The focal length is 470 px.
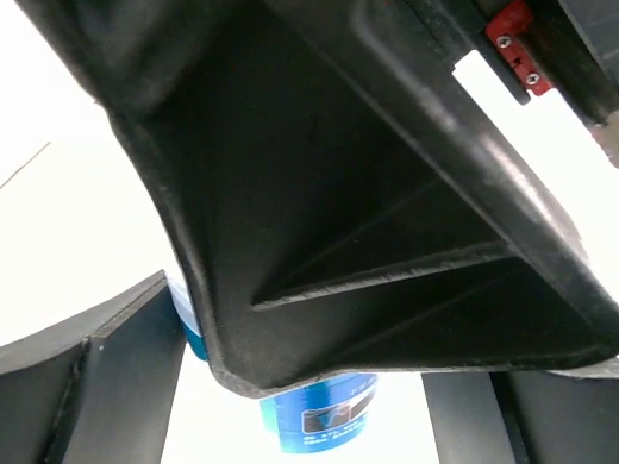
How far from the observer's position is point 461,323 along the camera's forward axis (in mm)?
71

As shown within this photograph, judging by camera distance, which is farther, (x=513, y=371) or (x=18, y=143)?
(x=18, y=143)

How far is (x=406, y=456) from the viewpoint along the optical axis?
0.37 m

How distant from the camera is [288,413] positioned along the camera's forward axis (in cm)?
12.4

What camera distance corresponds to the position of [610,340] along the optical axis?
0.197 ft

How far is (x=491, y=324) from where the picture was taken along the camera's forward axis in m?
0.07

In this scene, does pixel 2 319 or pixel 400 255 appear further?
pixel 2 319

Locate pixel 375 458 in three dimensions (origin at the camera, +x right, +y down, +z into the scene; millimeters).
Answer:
(53, 183, 377)

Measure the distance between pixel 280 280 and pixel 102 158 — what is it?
0.54 metres

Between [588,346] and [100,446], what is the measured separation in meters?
0.08

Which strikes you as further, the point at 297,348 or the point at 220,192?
the point at 297,348

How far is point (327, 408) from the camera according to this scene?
0.12 m

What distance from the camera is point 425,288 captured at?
0.07 metres

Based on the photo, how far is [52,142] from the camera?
1.860 ft

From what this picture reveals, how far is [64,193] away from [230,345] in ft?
1.70

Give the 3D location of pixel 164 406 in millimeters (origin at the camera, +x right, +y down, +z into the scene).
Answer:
(-34, 42, 112)

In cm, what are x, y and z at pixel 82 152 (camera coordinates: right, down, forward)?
(-26.9, -9.4, 55.3)

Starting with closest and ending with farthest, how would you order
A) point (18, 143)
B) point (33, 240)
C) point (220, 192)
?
point (220, 192) < point (33, 240) < point (18, 143)

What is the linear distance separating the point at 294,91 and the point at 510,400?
50 millimetres

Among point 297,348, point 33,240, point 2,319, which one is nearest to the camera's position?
point 297,348

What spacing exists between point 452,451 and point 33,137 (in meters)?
0.61

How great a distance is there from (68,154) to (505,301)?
59.1 cm

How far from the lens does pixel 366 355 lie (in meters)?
0.08
